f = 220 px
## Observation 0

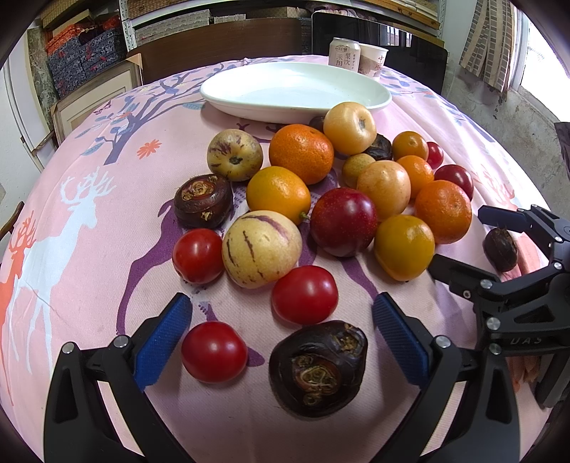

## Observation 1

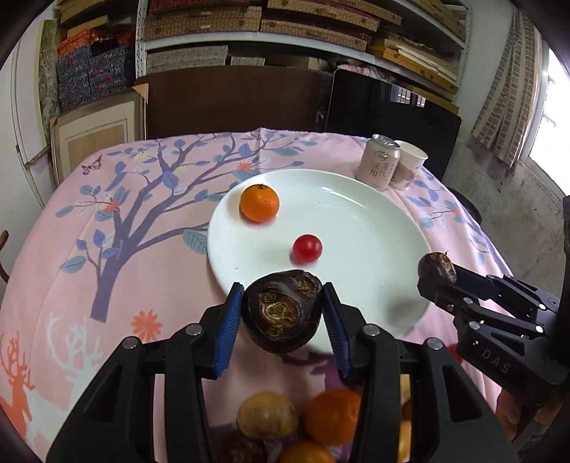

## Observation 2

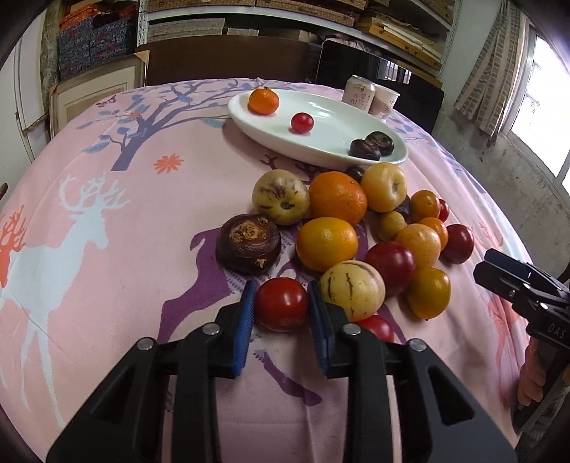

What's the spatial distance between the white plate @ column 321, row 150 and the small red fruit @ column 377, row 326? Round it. ~15 centimetres.
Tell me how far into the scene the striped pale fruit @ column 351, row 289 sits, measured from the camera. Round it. ~10 centimetres.
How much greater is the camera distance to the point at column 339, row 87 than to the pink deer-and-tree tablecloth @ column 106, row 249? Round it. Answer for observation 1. ~61 centimetres.
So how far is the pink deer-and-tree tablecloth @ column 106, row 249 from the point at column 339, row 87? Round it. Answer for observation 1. ~105 centimetres.
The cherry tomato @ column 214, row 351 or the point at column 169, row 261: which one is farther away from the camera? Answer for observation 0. The point at column 169, row 261.
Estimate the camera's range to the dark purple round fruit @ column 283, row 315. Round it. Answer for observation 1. ~10 centimetres.
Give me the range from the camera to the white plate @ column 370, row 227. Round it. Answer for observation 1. ~28 centimetres.
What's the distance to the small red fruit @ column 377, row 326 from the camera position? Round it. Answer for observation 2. ~10 centimetres.
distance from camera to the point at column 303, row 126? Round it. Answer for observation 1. ~101 centimetres.
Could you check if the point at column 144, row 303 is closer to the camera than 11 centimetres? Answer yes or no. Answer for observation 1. No.
